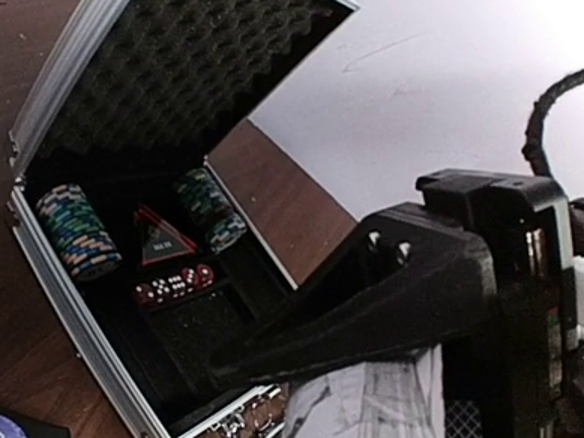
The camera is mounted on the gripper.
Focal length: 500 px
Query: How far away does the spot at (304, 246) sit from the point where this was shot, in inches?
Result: 22.4 in
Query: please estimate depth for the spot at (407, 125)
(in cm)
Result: 67.4 cm
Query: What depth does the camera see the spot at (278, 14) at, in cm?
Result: 34.6 cm
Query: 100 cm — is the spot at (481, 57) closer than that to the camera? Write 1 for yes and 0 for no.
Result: 1
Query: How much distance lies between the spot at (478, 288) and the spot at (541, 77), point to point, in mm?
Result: 583 mm
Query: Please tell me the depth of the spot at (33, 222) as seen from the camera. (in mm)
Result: 300 mm
